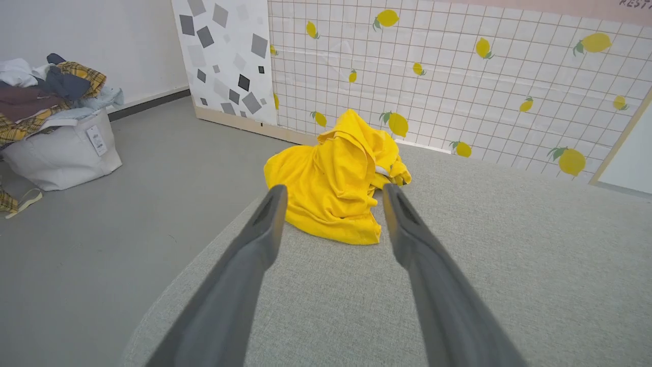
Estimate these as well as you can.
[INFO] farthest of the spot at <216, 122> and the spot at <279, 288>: the spot at <216, 122>
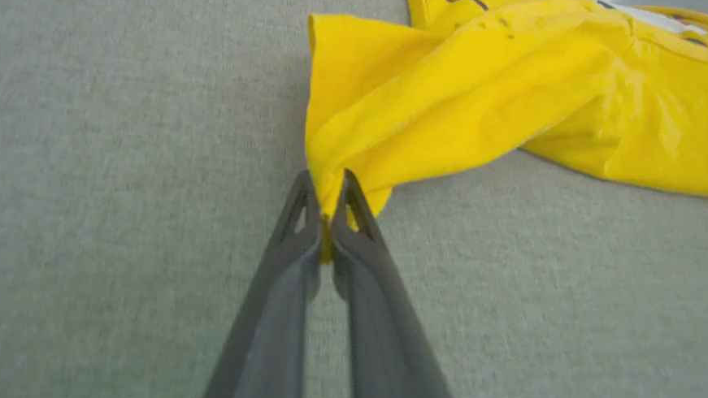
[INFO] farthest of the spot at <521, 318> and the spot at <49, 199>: the spot at <521, 318>
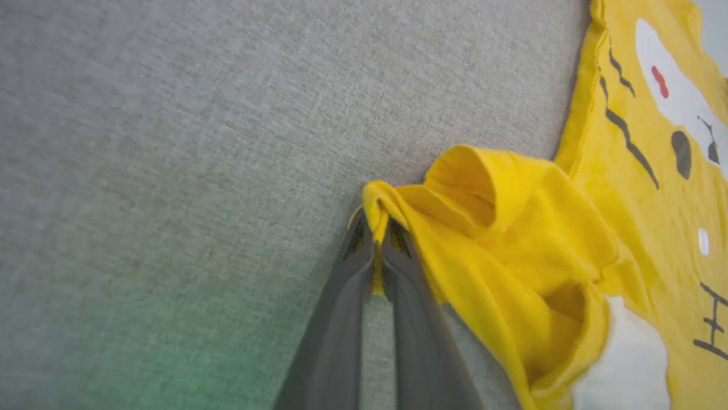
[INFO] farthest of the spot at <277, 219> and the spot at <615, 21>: the spot at <615, 21>
